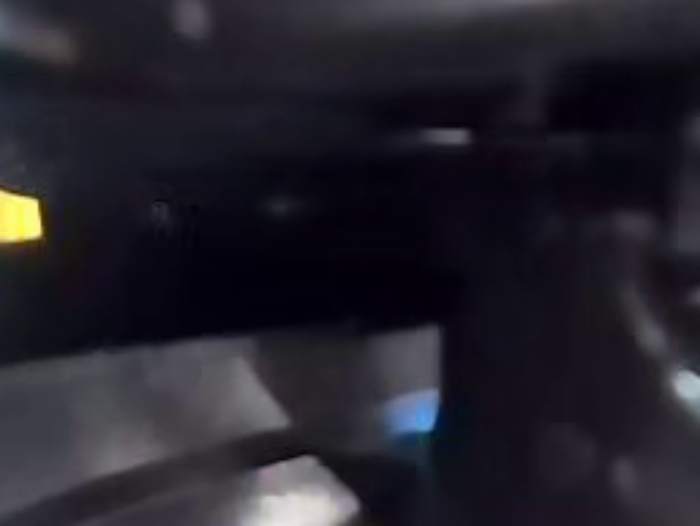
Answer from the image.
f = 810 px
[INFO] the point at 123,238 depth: 0.076 metres
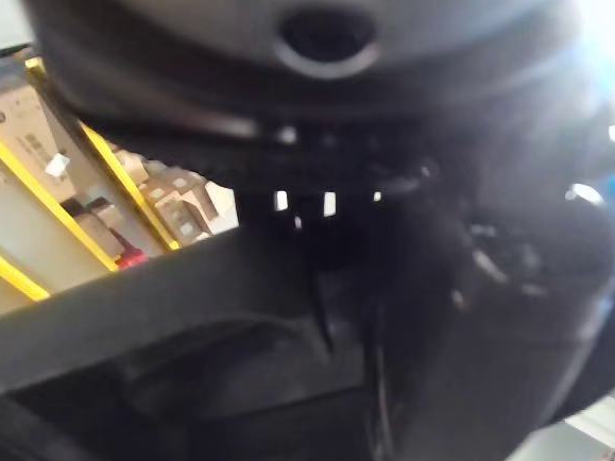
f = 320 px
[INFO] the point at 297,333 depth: 0.080 metres
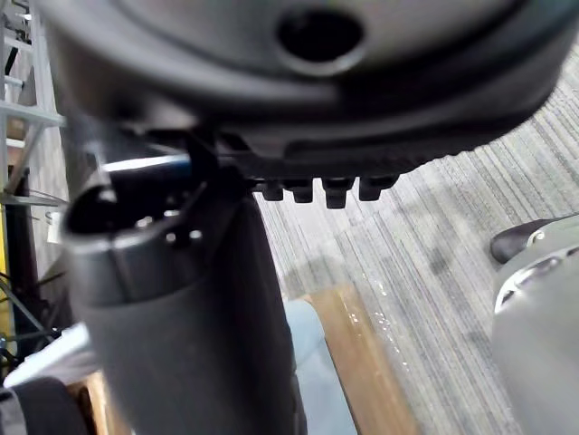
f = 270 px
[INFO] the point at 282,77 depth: 0.047 metres
